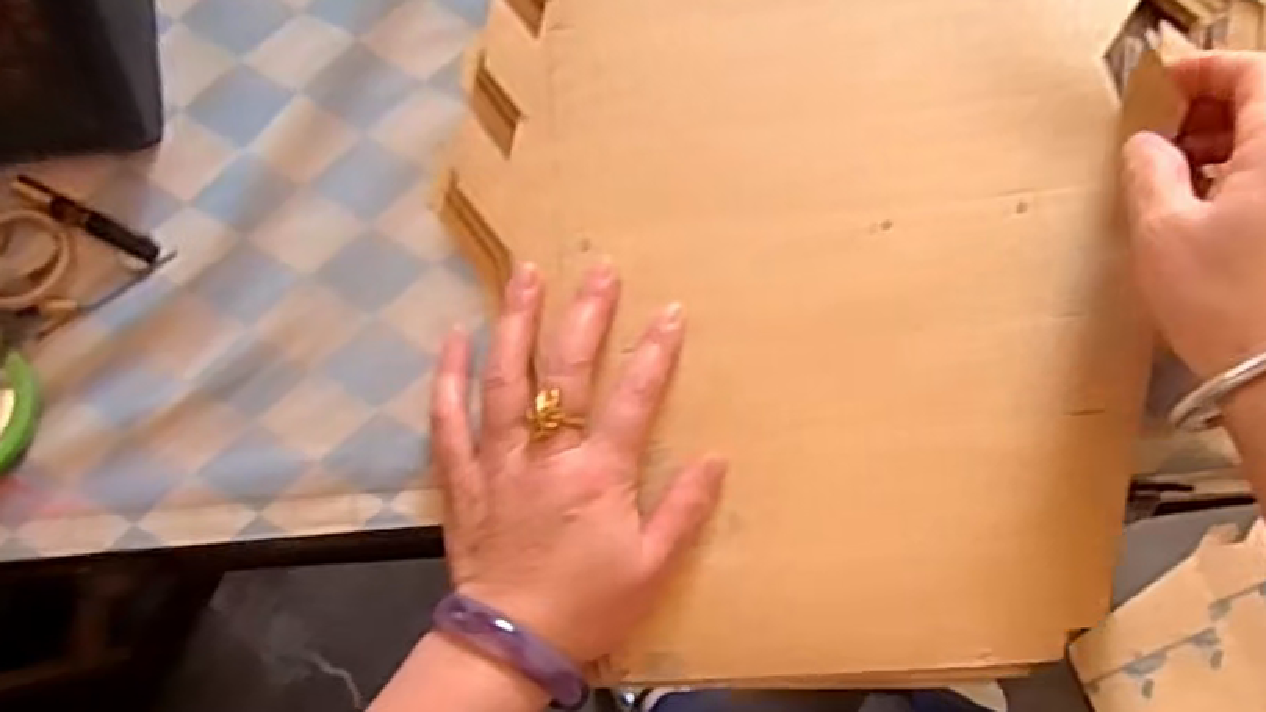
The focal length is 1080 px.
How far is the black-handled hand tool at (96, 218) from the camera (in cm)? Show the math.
Edges: (12, 181), (162, 259)
Actual size across the line of sight ≈ 7.3 cm
Apparent size = √((162 - 12)² + (259 - 181)²) = 169 px
Depth = focal length · actual size / apparent size = 1080 · 7.3 / 169 = 46.7 cm
